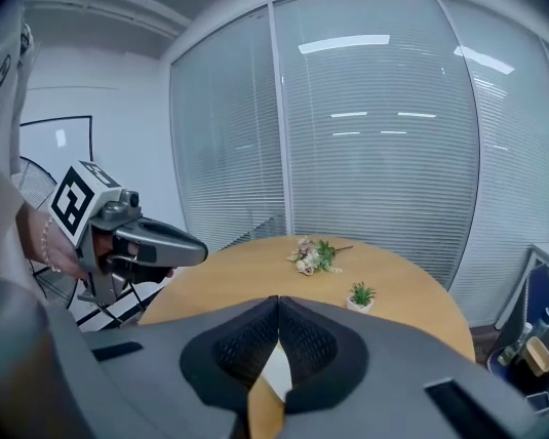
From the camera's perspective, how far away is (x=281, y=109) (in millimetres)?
798

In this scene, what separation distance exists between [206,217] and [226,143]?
0.69 m

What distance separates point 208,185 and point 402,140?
1.36 metres

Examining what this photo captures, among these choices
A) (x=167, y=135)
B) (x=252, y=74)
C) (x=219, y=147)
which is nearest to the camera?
(x=252, y=74)

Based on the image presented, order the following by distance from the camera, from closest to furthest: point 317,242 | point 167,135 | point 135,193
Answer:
1. point 135,193
2. point 317,242
3. point 167,135

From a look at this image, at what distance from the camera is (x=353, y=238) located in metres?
0.84

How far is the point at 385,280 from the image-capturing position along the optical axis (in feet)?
1.48

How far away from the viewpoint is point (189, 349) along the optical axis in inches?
1.67

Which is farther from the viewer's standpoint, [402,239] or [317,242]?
[402,239]

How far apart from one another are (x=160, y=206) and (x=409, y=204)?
198.9 cm

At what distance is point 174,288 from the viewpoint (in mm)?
502

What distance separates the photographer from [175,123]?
119.6 cm

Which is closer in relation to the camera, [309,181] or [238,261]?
[238,261]

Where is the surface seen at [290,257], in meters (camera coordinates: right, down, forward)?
(0.069, 0.163, 0.642)

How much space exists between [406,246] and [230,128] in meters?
1.36

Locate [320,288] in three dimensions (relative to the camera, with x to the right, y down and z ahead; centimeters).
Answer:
(14.9, 22.6, 46.9)

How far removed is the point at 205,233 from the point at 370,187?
1403mm

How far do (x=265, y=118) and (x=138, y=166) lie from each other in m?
1.30

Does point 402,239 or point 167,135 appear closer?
point 402,239

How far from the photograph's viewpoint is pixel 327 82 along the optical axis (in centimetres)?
65.1

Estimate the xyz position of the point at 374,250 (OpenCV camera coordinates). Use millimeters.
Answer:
(466, 148, 647)

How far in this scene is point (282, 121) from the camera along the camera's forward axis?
0.82 meters

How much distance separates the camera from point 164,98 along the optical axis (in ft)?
3.80
